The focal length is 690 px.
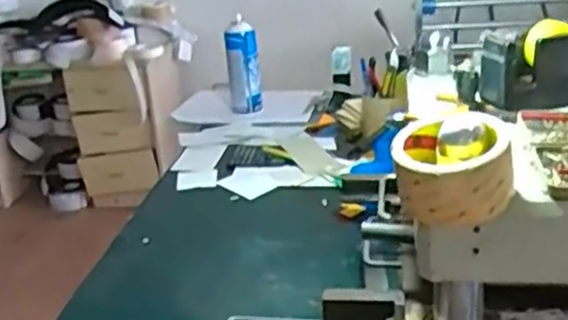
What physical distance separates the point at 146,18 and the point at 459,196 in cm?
249.7

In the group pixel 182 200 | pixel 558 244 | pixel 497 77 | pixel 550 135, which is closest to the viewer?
pixel 558 244

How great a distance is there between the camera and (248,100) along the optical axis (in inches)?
53.83

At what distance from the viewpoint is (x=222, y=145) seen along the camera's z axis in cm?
123.9

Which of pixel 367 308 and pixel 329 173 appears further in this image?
pixel 329 173

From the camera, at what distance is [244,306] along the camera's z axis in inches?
31.54

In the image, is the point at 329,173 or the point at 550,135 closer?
the point at 550,135

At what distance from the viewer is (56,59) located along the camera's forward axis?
102.38 inches

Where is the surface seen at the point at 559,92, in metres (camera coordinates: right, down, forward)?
(0.293, -0.072, 0.732)

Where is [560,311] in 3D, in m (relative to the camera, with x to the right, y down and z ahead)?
(0.254, 0.139, 0.633)

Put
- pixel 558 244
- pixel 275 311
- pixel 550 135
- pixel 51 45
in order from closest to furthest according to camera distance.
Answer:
pixel 558 244, pixel 550 135, pixel 275 311, pixel 51 45

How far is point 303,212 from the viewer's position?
3.285 feet

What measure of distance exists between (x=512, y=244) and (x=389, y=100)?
0.675 meters

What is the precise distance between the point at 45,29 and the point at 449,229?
241.9cm

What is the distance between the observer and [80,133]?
277.6cm

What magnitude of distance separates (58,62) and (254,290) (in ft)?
6.653

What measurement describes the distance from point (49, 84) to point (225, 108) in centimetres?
152.5

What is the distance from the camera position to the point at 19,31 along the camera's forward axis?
101.24 inches

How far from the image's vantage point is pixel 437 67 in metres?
0.876

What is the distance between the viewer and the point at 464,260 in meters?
0.563

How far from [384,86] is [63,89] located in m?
1.860

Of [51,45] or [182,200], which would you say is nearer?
[182,200]

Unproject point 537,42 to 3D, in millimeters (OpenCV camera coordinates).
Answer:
(263, -122, 713)
